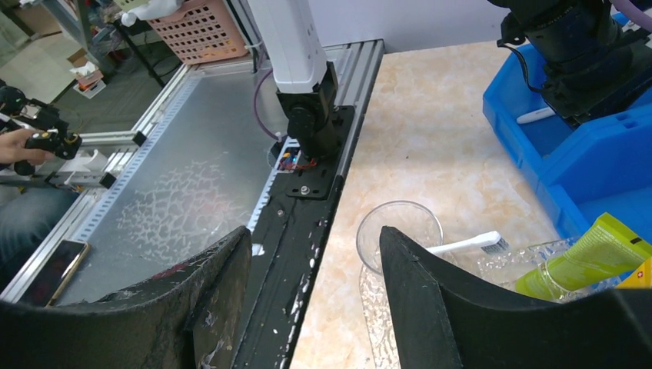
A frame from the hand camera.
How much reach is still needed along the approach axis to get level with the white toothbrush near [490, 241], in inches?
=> 1.5 in
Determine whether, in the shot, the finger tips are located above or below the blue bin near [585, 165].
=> Below
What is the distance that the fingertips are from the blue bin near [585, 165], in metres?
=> 0.306 m
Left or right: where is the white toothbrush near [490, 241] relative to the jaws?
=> Right
